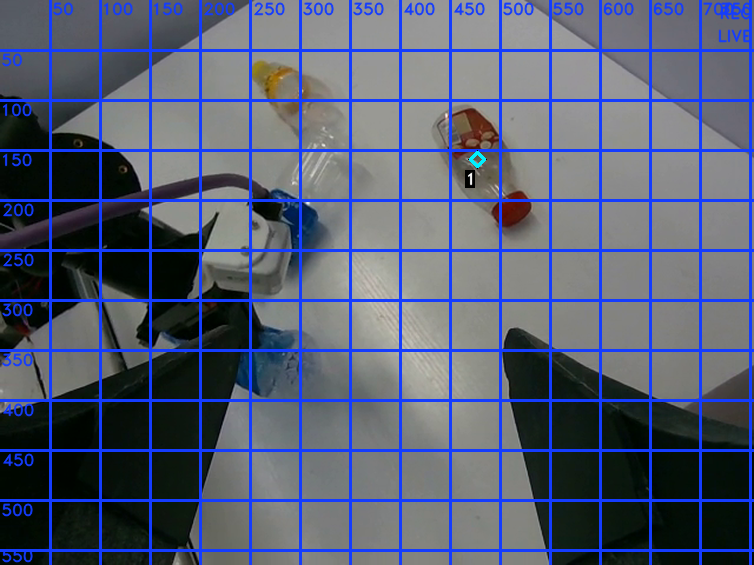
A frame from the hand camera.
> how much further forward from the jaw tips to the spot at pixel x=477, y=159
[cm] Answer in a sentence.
That'd be 34.0 cm.
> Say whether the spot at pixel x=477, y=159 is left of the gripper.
No
